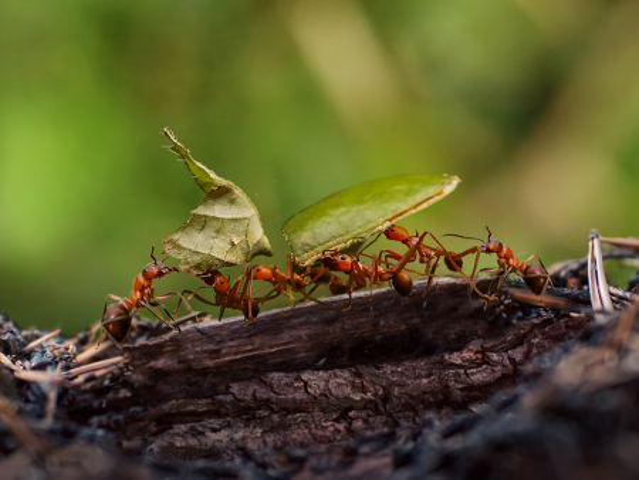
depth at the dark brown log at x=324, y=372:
5 cm
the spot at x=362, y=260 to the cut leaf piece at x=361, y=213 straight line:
1 cm
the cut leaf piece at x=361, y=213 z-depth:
5 cm
